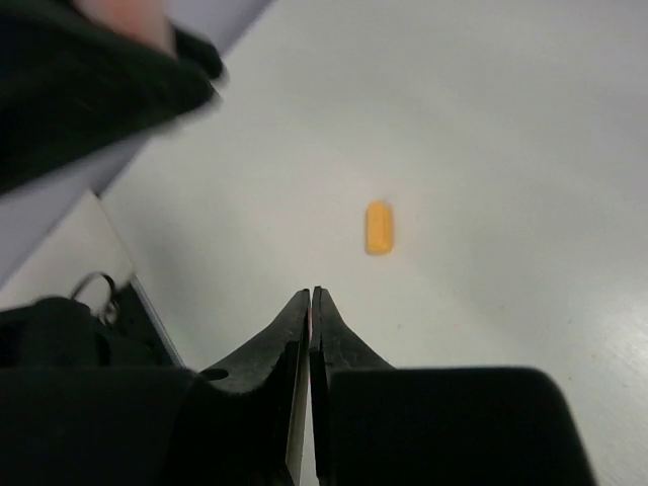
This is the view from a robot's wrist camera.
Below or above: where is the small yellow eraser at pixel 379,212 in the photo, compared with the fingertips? above
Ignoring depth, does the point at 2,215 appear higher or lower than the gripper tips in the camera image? higher
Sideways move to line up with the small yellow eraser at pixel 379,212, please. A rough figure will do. right: 0.06 m
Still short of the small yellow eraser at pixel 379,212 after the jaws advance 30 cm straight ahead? no
